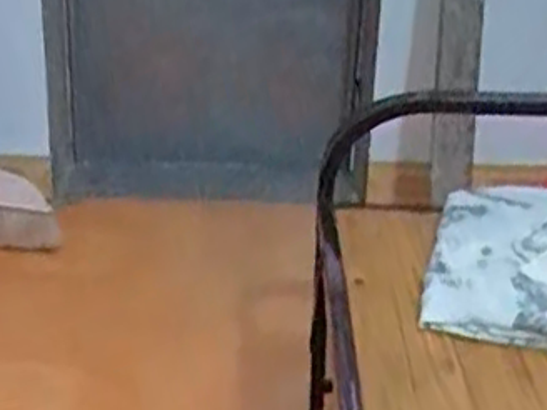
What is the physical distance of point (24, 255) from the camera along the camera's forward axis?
200.1 cm

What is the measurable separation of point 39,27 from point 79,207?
414 mm

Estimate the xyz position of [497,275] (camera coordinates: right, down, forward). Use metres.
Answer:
(0.249, 0.079, 1.111)

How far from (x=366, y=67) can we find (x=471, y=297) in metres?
1.34

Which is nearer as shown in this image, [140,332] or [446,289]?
[446,289]

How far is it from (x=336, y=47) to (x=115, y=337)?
1.18 m

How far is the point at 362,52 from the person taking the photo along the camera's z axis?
2.54 metres

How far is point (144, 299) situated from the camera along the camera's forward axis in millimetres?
1849

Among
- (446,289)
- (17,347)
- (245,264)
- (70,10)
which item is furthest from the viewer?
(70,10)

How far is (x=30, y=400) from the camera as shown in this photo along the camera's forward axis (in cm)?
157.8

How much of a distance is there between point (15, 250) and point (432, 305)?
1.20 m

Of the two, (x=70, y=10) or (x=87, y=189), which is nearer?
(x=70, y=10)

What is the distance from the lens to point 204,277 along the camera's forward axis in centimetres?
189.3

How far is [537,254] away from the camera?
114.8 cm

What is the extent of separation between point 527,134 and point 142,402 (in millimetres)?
933

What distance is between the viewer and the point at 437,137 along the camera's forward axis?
1.95 meters

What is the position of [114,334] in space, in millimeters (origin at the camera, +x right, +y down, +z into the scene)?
(-290, 236, 1752)

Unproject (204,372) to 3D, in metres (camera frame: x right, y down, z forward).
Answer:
(-0.121, 0.293, 1.697)

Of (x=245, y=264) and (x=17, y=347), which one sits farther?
(x=245, y=264)

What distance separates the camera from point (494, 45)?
1935 mm

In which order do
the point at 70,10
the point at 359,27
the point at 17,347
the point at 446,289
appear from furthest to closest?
the point at 359,27 > the point at 70,10 > the point at 17,347 > the point at 446,289

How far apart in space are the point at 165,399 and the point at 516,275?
0.72 metres

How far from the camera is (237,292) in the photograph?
1.84 m
